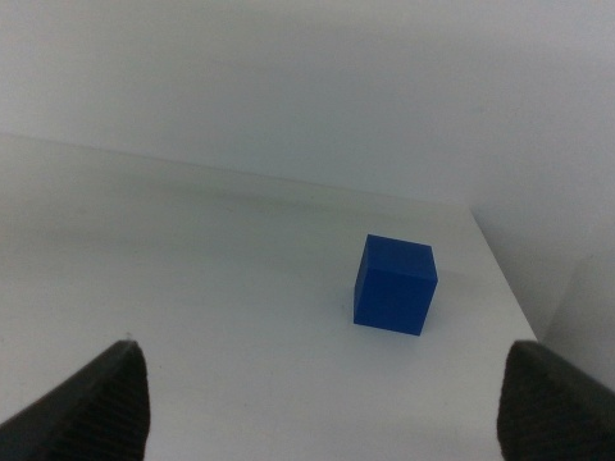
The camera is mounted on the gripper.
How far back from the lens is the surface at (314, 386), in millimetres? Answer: About 373 mm from the camera.
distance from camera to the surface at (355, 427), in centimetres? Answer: The depth is 35.0 cm.
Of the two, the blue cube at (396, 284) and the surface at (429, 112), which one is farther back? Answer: I'd go with the surface at (429, 112).
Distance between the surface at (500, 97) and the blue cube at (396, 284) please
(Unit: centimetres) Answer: The distance is about 30.0 cm.
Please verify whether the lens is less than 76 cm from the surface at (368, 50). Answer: Yes.
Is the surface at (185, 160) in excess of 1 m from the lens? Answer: No.
